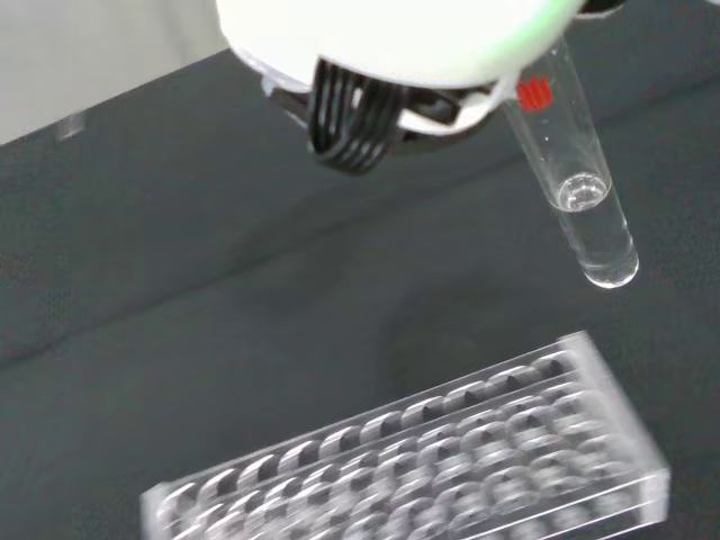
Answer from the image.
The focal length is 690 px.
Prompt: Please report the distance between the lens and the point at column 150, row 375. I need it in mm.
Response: Around 520 mm.

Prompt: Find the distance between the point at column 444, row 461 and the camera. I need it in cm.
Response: Around 39.8 cm.

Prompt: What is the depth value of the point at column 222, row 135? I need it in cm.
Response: Maybe 67.2 cm.

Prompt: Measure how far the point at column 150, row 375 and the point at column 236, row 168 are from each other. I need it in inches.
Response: approx 8.4 in

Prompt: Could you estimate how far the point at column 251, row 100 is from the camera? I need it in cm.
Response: I'd say 69.2 cm.

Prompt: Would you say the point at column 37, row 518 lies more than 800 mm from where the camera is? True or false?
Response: False.

